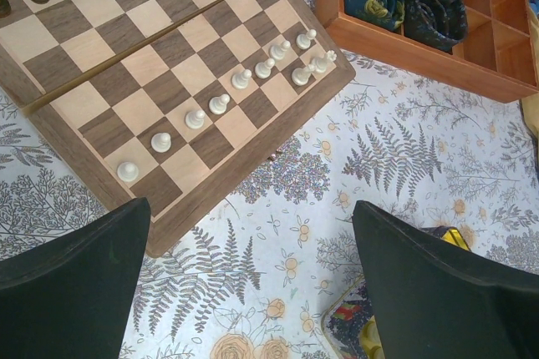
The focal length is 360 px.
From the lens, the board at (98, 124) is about 28 cm away.
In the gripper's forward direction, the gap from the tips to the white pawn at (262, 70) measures 21 cm.
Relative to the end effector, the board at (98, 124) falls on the left.
